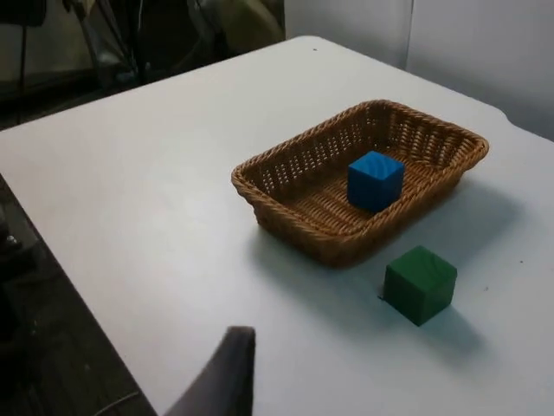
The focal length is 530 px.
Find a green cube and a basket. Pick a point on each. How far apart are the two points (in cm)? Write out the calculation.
Green cube: pixel (420, 282), depth ≈ 50.2 cm
Basket: pixel (286, 212), depth ≈ 56.4 cm
Gap in the image plane ≈ 14.3 cm
Depth gap = 56.4 - 50.2 = 6.2 cm
Distance = √(gap in the image plane² + depth gap²) = √(14.3² + 6.2²) = 15.6 cm
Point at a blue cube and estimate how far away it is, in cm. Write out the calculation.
Location: (374, 179)
Opposite edges: (365, 209), (383, 154)
Size in the image = √((383 - 365)² + (209 - 154)²) = 58 px
True size ≈ 7.1 cm
Distance from the camera = focal length × true size / size in the image = 530 × 7.1 / 58 = 64.9 cm
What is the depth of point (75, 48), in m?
2.609
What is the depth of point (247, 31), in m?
2.292
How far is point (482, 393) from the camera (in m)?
0.465
